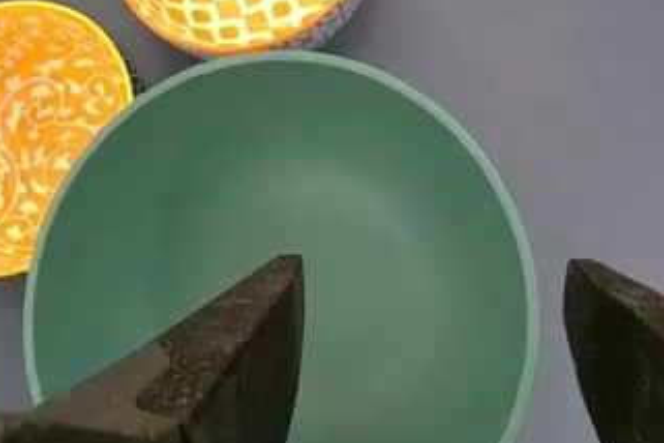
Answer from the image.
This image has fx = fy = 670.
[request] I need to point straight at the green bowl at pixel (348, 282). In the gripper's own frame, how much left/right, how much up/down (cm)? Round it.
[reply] In gripper coordinates, pointing the fingers straight at the green bowl at pixel (348, 282) calls for a shift of 2 cm left and 7 cm down.
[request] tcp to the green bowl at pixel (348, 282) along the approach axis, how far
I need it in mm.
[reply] About 119 mm.
